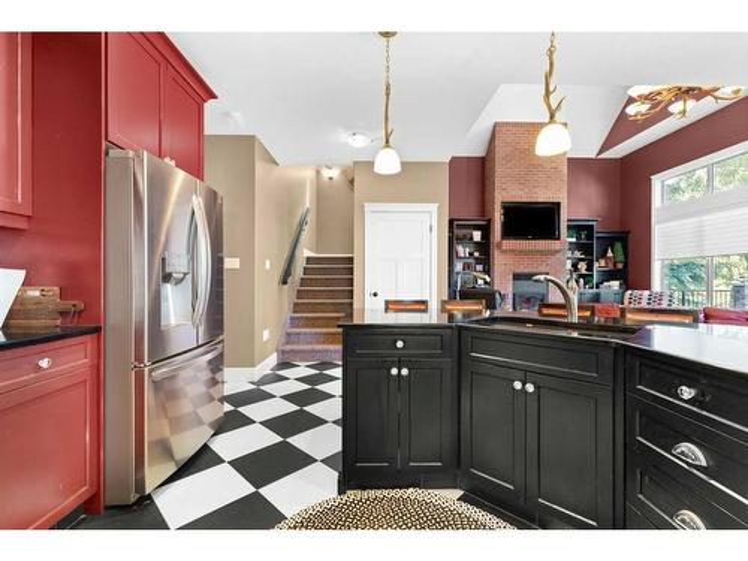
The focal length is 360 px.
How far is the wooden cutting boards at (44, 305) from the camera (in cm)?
164.2
